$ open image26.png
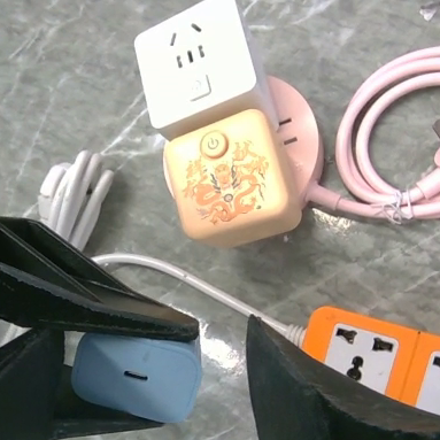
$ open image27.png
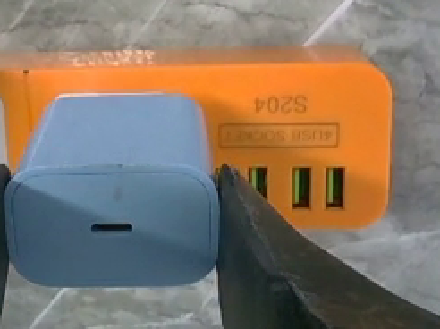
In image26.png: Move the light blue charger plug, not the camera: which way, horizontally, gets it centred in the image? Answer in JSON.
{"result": "right"}
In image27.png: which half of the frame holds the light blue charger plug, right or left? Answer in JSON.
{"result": "left"}
